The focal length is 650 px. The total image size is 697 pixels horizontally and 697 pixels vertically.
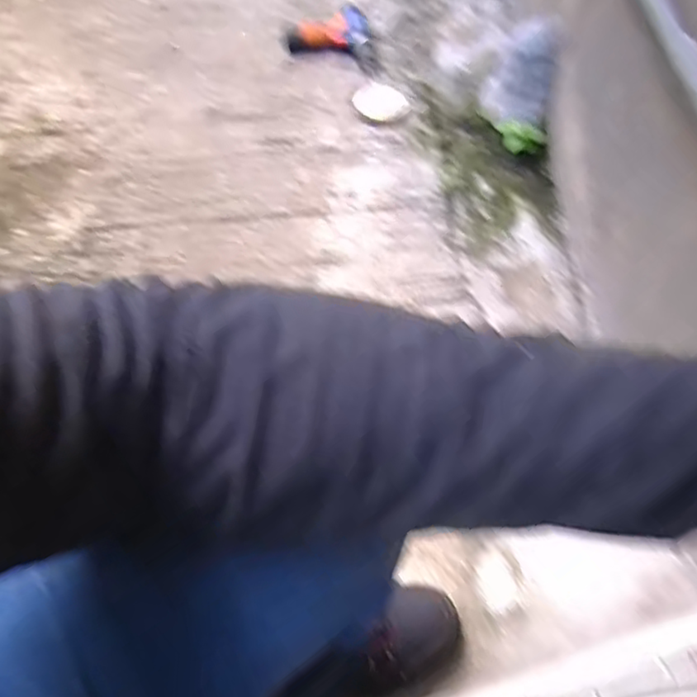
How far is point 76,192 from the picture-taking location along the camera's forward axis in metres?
1.389

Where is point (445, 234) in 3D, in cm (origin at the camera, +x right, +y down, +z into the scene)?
(18.9, -22.3, 126.2)

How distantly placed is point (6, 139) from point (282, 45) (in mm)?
678

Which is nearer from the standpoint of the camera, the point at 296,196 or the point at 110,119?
the point at 296,196

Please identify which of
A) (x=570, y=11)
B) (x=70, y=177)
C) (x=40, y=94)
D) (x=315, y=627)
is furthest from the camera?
(x=40, y=94)

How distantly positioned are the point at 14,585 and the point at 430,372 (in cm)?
22.7

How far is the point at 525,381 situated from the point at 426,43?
1.609m

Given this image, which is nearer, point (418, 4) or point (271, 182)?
point (271, 182)

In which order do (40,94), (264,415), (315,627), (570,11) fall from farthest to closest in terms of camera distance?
1. (40,94)
2. (570,11)
3. (315,627)
4. (264,415)

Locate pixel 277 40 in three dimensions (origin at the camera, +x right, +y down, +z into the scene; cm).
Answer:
(-17.4, -75.0, 157.6)

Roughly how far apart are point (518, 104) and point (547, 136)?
145 mm

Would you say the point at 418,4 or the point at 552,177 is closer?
the point at 552,177

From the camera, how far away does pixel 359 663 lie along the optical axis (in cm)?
33.1

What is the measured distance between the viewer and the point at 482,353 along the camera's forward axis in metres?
0.235

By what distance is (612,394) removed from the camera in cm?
22.3

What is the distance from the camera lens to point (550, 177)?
1274 millimetres

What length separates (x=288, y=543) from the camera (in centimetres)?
26.3

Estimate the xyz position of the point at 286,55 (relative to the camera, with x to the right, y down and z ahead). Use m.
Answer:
(-0.151, -0.720, 1.589)

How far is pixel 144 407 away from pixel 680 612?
0.688 feet

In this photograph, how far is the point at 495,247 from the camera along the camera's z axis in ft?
3.997

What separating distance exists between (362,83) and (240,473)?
57.07 inches

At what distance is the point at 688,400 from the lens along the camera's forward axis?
220 millimetres

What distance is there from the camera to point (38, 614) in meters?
0.299
